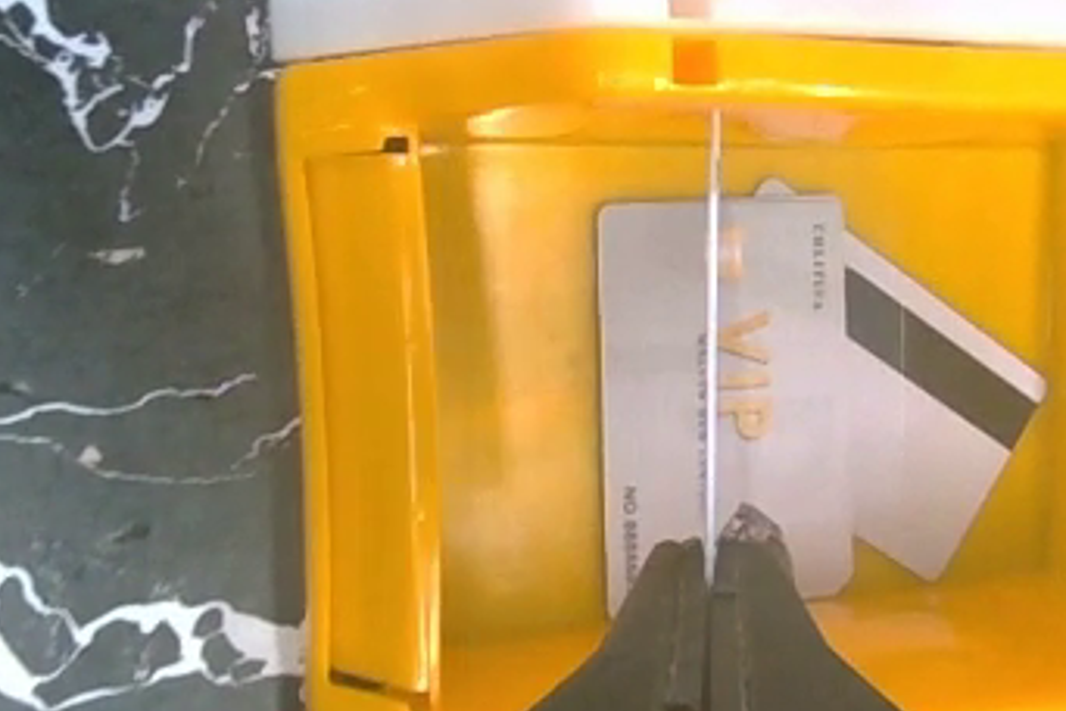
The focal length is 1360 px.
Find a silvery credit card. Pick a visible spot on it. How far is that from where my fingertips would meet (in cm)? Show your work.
Where the fingertips would meet: pixel (714, 565), depth: about 14.9 cm
Silvery credit card: pixel (780, 400), depth: about 28.7 cm
Forward = object depth - fingertip depth = 28.7 - 14.9 = 13.8 cm
Right of the fingertips: about 1.2 cm
Down from the fingertips: about -1.7 cm
Distance = sqrt(forward^2 + right^2 + down^2) = sqrt(13.8^2 + 1.2^2 + (-1.7)^2) = 14.0 cm
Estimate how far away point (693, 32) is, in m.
0.196
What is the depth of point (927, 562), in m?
0.306
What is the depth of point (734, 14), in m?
0.198
